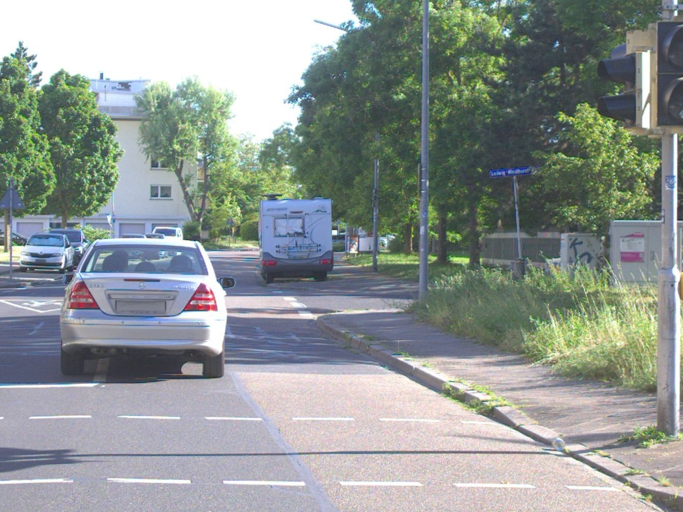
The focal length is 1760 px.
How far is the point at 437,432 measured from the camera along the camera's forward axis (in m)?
14.0

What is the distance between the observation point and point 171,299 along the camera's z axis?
16.8 metres

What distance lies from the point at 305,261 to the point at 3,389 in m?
38.3

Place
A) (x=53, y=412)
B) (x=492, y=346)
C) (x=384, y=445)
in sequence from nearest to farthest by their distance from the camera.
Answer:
(x=384, y=445) → (x=53, y=412) → (x=492, y=346)

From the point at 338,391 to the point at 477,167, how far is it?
33000mm

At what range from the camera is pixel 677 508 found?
10.4 metres

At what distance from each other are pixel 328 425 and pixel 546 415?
2.03 m

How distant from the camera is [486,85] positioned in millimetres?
57794

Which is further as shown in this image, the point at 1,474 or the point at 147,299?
the point at 147,299

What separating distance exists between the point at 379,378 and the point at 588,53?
31073 millimetres

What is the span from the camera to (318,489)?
10.7 metres

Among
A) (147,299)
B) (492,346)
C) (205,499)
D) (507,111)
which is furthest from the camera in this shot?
(507,111)

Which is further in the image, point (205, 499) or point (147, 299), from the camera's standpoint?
point (147, 299)

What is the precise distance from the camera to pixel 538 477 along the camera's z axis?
11411mm

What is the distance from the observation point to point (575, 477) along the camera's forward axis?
456 inches

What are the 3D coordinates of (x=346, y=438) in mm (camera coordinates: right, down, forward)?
(39, 1374, 13319)

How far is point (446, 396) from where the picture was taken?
17.5 meters

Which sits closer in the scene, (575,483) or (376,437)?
(575,483)

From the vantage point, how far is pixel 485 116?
50.9m

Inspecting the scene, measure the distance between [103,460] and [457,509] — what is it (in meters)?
2.73

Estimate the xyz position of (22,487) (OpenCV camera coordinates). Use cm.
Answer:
(-189, 137, 1041)

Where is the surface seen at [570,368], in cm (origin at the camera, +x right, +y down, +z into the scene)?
(235, 115, 1822)

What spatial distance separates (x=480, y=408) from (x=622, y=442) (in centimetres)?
293
